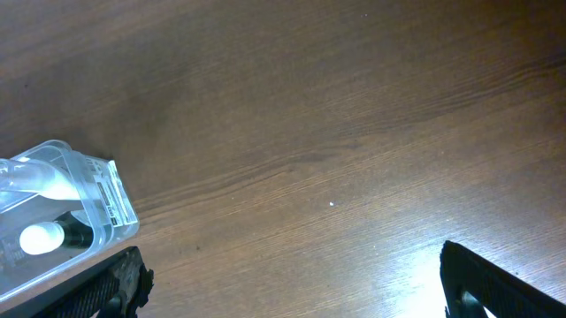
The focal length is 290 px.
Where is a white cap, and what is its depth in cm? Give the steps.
Position in the image: (42, 237)
Edges: (38, 222), (45, 253)
Size in pixels = √((45 - 38)² + (253 - 222)²) = 32 px
Physical size ≈ 3.2 cm
Distance = focal length × physical size / size in pixels = 290 × 3.2 / 32 = 29.0 cm
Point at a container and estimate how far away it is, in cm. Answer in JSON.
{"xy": [101, 203], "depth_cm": 32.8}
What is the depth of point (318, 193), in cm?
38.7
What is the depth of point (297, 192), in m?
0.388
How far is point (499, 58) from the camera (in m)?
0.395
